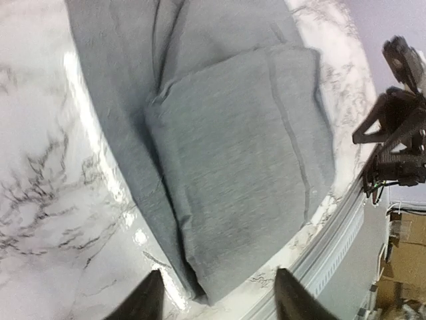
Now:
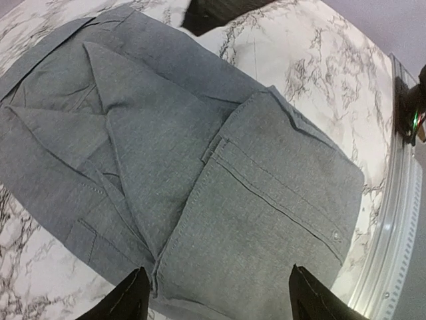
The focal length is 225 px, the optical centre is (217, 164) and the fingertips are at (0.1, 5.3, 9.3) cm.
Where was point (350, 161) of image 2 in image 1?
[333, 156]
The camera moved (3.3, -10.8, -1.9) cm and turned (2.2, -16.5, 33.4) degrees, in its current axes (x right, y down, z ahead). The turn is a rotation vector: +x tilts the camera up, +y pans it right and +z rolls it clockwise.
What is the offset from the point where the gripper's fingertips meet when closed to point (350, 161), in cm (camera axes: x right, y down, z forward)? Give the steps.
In image 1: (333, 156)
Lens distortion: too large to triangulate
Depth by eye ≈ 26.6 cm
Right of the camera ≈ 17.9 cm
Down from the camera ≈ -0.5 cm
Offset = (right, down, depth) − fingertips = (17.9, -0.5, 26.6) − (0.1, 5.3, 9.3) = (17.8, -5.8, 17.3) cm
Would closing now pinch that exact spot? no
